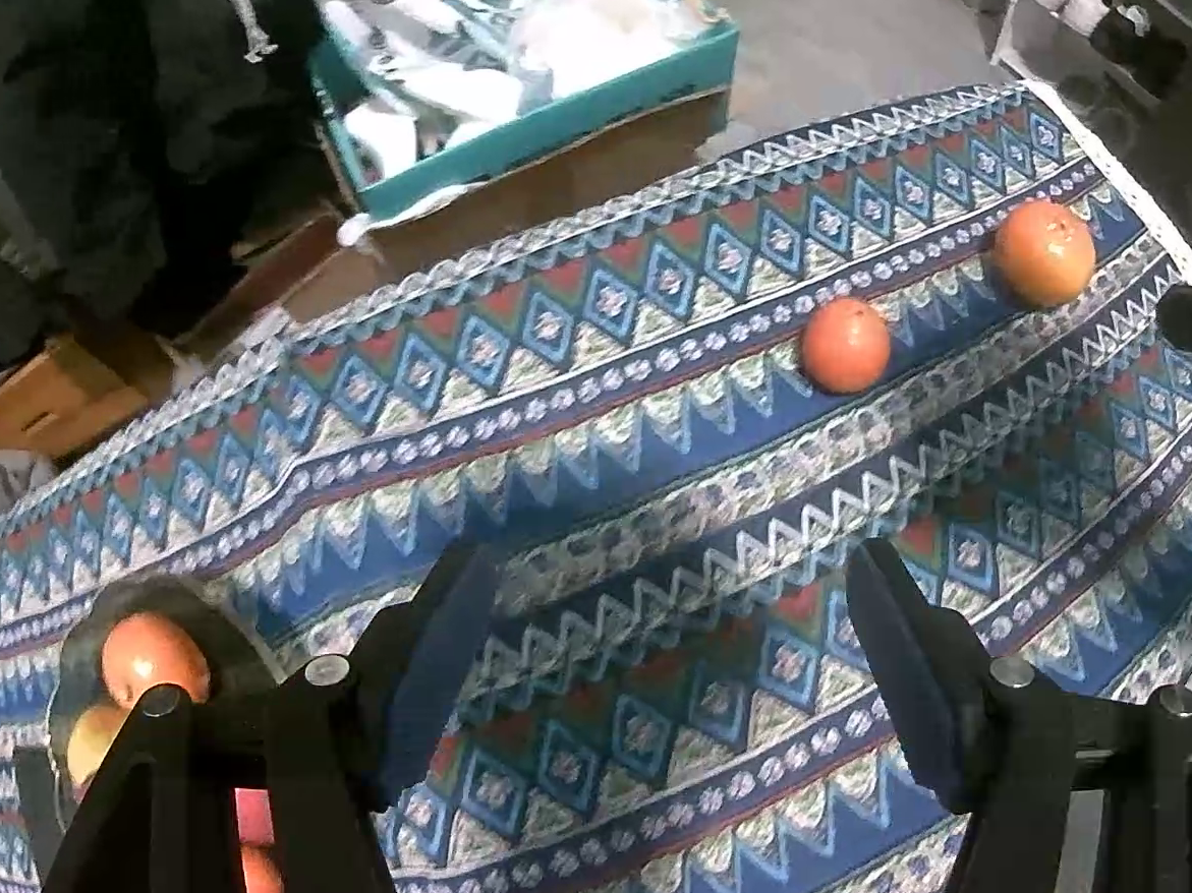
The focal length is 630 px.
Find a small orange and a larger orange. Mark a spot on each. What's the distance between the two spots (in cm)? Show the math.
Small orange: pixel (849, 341), depth ≈ 29.2 cm
Larger orange: pixel (1040, 248), depth ≈ 30.8 cm
Offset across the image ≈ 14.0 cm
Depth offset = 30.8 − 29.2 = 1.6 cm
Straight-line distance = √(offset across the image² + depth offset²) = √(14.0² + 1.6²) = 14.1 cm
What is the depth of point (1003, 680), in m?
0.069
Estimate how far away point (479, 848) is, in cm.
19.5
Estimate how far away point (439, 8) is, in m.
0.414
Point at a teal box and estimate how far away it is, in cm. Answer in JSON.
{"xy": [696, 69], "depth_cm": 48.7}
